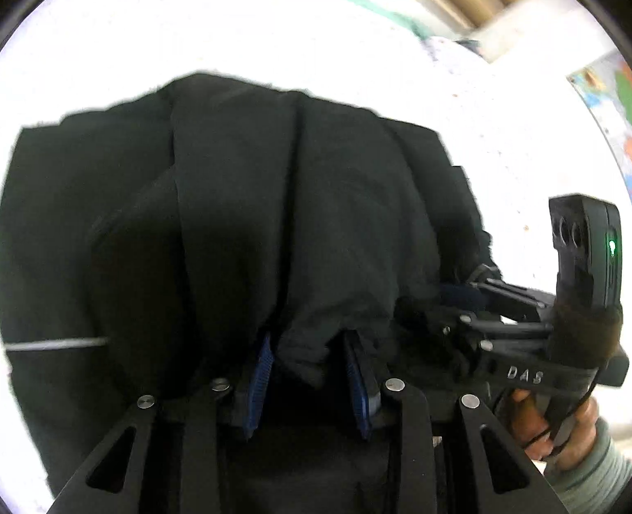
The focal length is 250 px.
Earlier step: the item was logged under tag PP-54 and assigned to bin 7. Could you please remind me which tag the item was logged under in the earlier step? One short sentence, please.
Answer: The item was logged under tag PP-54.
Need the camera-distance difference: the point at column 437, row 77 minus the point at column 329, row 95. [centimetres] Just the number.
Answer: 25.5
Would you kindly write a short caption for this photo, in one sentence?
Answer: Gripper jaws reach into a bunched-up black cloth item on a white surface while a hand holds a device at the right.
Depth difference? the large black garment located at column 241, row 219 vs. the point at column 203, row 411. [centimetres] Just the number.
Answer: 5.5
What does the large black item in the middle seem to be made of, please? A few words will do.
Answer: Smooth woven fabric
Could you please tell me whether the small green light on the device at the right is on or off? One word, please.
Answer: On
